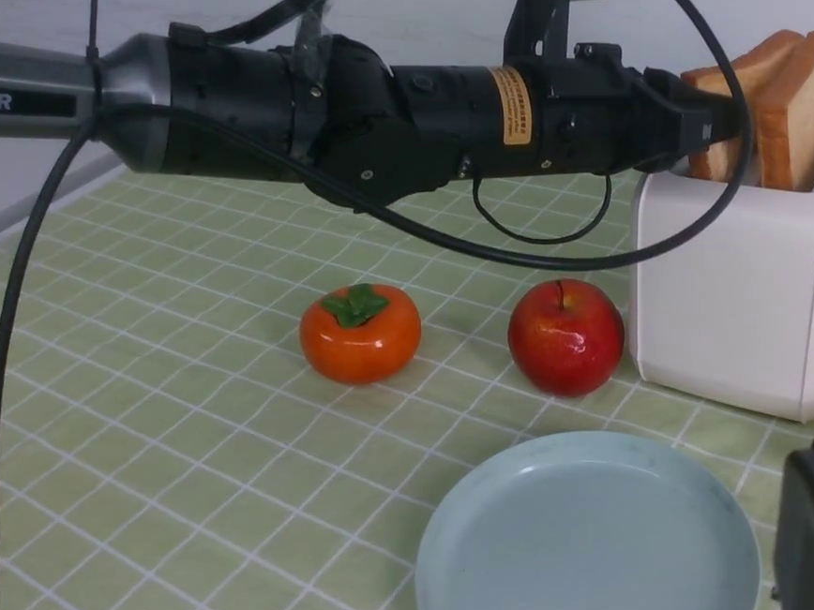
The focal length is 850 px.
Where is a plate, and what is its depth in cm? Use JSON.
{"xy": [590, 536], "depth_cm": 49.5}
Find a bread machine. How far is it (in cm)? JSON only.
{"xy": [753, 302], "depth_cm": 48.8}
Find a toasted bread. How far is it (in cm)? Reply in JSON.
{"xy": [757, 65], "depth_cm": 48.7}
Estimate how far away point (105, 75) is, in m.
0.33
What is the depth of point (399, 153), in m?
0.37
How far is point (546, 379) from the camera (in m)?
0.57
